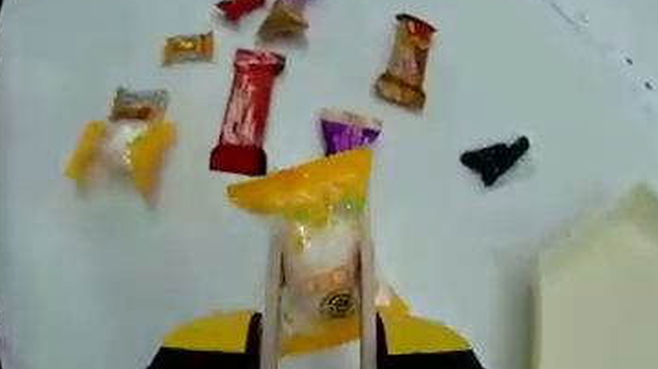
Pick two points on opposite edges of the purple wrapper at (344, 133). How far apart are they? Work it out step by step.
Actual size ≈ 3.6 cm
Endpoints: (322, 133), (379, 133)
Size in the image = 379 − 322 = 57 px
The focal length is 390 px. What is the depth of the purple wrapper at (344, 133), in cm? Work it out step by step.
Depth = focal length × actual size / size in the image = 390 × 3.6 / 57 = 24.6 cm
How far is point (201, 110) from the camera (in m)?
0.264
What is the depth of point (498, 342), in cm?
18.3
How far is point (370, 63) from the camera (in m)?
0.288
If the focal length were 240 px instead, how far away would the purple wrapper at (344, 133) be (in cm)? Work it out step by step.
Depth = focal length × actual size / size in the image = 240 × 3.6 / 57 = 15.2 cm
